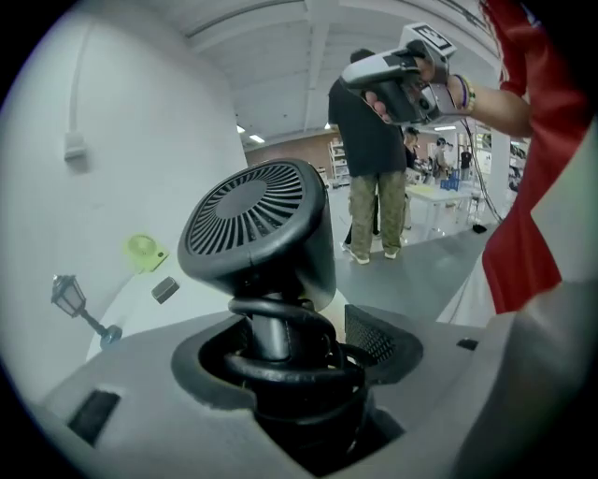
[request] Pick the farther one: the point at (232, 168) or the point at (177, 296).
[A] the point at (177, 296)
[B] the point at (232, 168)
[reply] B
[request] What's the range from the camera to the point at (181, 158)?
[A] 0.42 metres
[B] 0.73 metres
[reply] B
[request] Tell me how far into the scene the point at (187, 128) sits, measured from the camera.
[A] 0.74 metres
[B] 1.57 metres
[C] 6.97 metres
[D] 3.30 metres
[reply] A
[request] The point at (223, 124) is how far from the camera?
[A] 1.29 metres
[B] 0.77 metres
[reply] A
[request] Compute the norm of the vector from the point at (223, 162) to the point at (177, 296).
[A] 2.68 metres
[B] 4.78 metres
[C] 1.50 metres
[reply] C
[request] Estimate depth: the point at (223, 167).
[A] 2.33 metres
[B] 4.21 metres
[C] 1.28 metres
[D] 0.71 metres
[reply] C
